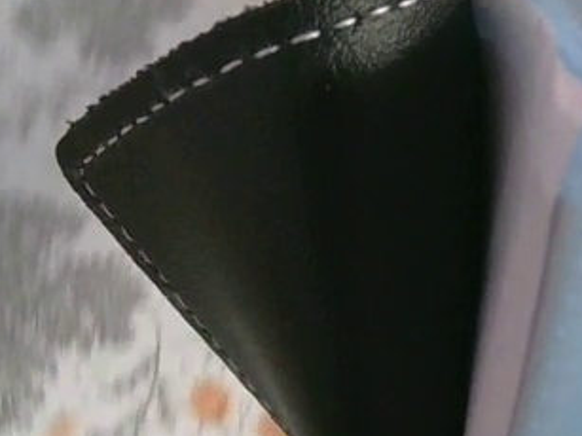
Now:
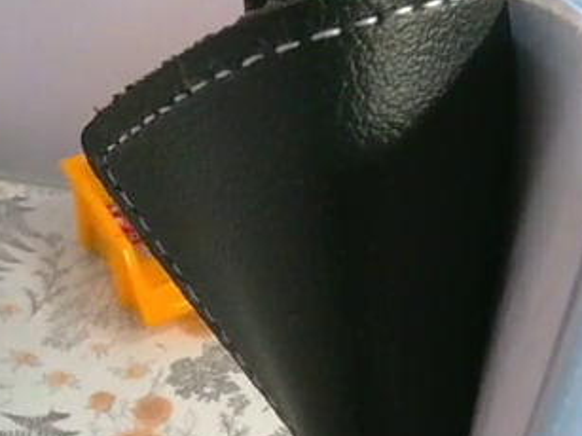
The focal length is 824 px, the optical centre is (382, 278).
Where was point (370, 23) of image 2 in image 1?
moved
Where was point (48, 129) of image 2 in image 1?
out of view
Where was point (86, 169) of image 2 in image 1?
out of view
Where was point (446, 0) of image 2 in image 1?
moved
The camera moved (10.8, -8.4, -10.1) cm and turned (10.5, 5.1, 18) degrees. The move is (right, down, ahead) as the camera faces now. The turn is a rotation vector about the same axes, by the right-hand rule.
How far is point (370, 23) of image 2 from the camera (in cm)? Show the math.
Match in image 1: it moved, so can't triangulate
Depth: about 6.5 cm
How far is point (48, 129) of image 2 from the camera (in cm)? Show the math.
Match in image 1: out of view, so can't triangulate
Depth: about 86.5 cm
